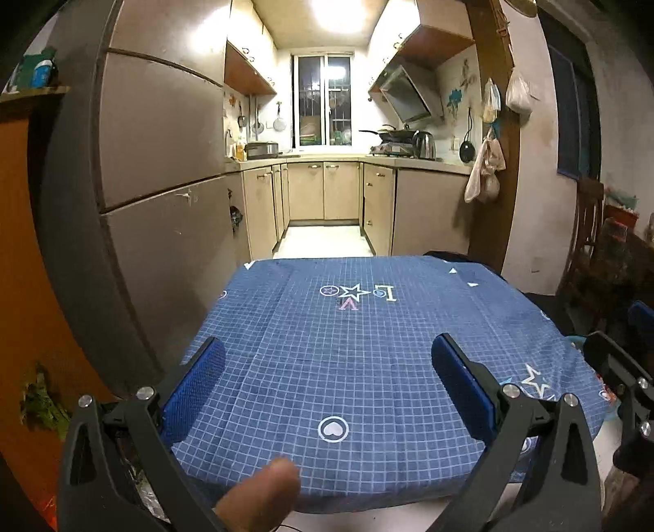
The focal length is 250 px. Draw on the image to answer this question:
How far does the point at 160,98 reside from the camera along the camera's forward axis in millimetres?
386

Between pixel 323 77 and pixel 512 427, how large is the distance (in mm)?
3472

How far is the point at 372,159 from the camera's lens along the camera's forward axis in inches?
66.12

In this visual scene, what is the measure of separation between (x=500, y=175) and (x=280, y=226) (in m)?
1.83

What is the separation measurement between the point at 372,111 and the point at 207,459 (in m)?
3.33

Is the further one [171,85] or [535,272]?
[535,272]

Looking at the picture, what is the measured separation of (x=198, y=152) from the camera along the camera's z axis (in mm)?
613

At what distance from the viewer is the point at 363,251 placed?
2.17 meters

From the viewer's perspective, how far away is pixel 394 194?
1.25m

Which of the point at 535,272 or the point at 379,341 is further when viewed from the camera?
the point at 535,272

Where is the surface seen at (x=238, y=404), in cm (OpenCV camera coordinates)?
(-11.7, 17.3, 27.5)

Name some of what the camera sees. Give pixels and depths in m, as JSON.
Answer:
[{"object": "table", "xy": [368, 348], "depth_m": 0.375}]

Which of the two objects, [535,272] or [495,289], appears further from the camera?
[535,272]

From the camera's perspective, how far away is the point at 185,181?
0.58 meters

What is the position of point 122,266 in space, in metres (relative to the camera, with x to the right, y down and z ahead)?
(-0.418, -0.009, 0.379)

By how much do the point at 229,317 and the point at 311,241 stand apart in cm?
200.1

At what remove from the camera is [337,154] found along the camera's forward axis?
8.890 ft

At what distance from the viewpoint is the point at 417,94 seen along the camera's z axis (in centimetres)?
150.1
